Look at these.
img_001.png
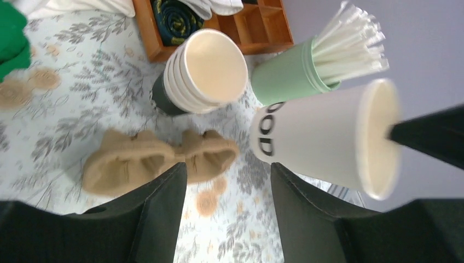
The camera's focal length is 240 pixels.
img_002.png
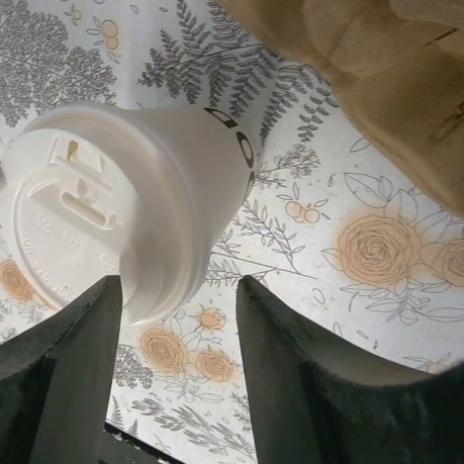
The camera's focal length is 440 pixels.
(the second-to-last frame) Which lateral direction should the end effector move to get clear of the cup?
left
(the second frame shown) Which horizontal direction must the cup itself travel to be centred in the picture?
right
